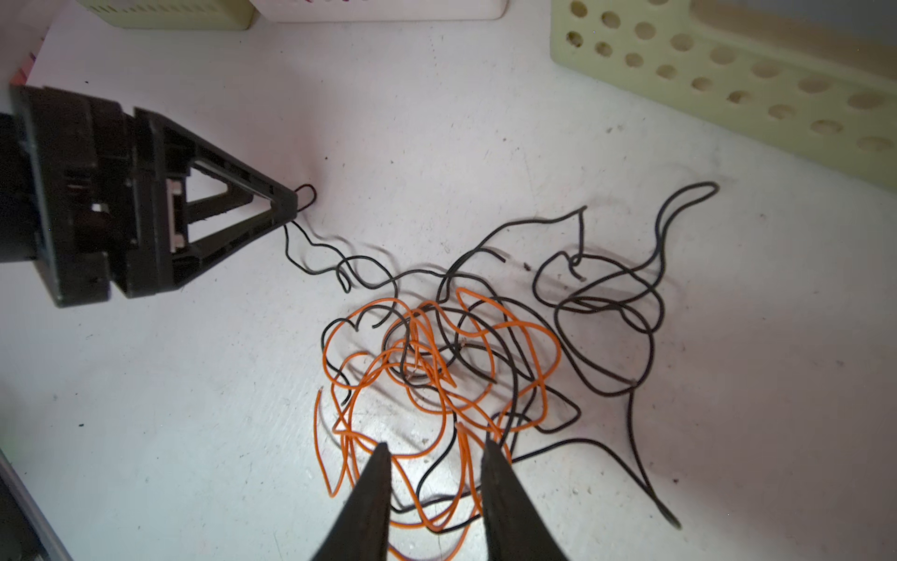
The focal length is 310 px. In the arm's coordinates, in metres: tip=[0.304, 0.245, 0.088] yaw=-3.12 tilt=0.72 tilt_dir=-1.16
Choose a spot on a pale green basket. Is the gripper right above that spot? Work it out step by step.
Pale green basket: at (799, 90)
Going straight down, the gripper lands at: (471, 410)
Error right in the picture ≈ 0.129 m
Error up in the picture ≈ 0.116 m
Picture right, in the arm's axes = (cos(yaw), sin(yaw)) = (cos(-3.12), sin(-3.12)) = (-1.000, -0.022)
Picture up, in the arm's axes = (-sin(yaw), cos(yaw)) = (0.022, -1.000)
Move = error right × picture right + error up × picture up = 0.129 × (-1.000, -0.022) + 0.116 × (0.022, -1.000) = (-0.126, -0.119) m
Target = tip + move = (0.304, 0.245) + (-0.126, -0.119) = (0.178, 0.126) m
Length of the move = √((-0.126)² + (-0.119)²) = 0.173 m
Lined up (within 0.02 m)? 0.173 ≥ 0.02, so no
